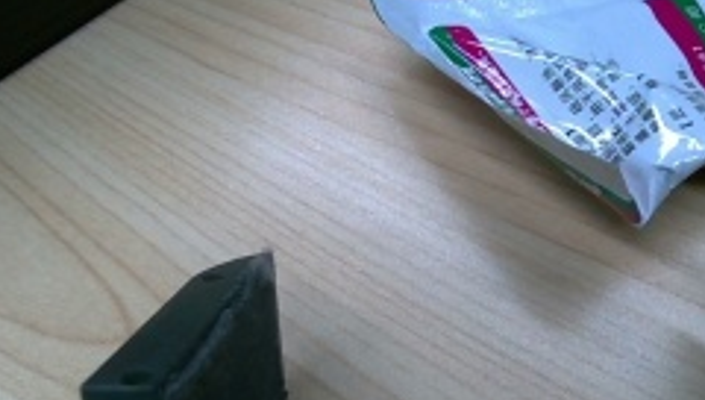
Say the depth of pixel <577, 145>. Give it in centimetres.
10.5 centimetres
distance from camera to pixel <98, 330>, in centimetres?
11.5 centimetres
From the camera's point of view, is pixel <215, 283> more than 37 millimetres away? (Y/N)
Y
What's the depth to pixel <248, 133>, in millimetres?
136 millimetres
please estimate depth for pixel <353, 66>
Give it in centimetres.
14.3 centimetres
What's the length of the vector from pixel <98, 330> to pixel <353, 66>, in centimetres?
7.3 centimetres
